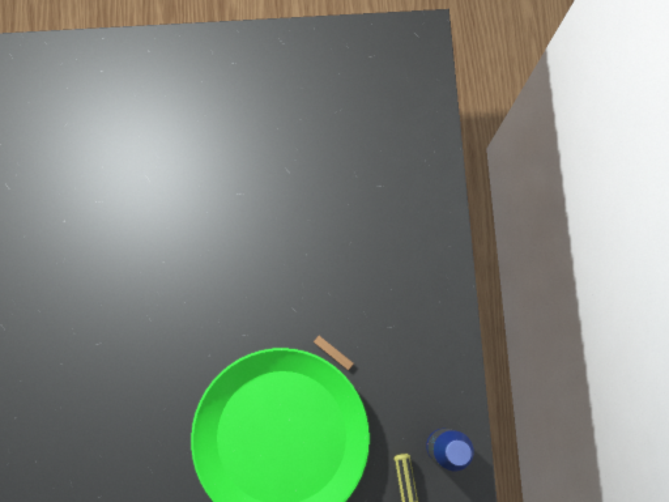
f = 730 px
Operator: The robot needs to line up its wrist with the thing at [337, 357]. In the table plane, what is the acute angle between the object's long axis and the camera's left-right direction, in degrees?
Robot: 39
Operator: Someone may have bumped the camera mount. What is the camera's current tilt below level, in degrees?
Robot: 78
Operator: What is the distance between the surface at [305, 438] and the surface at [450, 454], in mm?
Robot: 227
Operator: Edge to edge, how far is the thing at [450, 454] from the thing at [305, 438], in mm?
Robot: 84
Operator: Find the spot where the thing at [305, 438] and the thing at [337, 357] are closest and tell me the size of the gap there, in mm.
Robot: 22
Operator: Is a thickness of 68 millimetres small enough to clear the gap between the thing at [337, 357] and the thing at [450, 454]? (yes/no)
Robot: yes
